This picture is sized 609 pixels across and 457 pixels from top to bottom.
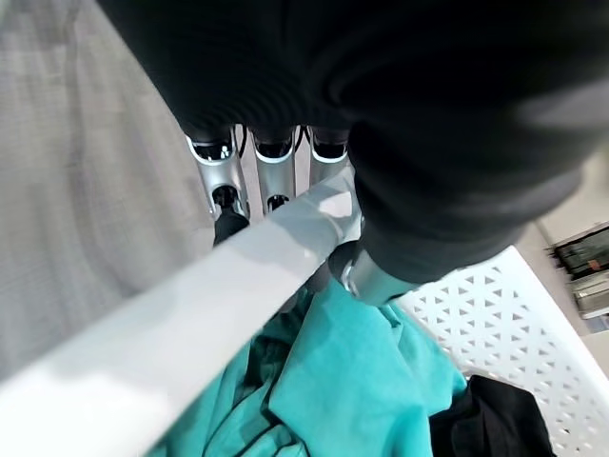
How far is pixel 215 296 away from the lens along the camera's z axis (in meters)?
0.079

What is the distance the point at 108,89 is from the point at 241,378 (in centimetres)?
85.5

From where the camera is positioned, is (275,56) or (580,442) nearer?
(275,56)

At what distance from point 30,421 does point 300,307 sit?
0.368ft

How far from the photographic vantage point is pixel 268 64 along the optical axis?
0.063m

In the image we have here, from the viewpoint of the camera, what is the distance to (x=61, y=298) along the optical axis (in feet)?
1.666

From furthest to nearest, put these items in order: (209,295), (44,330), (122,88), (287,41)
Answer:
1. (122,88)
2. (44,330)
3. (209,295)
4. (287,41)

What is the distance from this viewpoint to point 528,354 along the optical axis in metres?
0.206

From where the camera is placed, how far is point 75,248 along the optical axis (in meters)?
0.548

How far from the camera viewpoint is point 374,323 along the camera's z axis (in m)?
0.151

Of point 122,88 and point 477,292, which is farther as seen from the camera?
point 122,88

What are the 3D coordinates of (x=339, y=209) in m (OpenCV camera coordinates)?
(0.011, -0.014, 0.114)

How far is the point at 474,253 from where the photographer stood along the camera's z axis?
0.070 meters

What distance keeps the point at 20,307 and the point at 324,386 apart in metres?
0.573

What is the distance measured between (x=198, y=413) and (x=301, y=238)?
74 millimetres

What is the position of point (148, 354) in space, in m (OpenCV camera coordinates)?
(-0.036, 0.025, 0.067)

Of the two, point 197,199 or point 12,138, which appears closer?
point 12,138

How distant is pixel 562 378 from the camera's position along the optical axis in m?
0.196

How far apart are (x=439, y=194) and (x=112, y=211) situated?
0.708 metres

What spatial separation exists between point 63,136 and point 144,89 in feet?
0.877

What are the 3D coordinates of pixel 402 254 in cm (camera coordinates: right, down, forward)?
(2.3, 0.2, 7.6)

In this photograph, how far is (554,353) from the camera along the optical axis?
0.640 feet

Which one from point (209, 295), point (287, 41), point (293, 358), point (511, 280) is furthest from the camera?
point (511, 280)
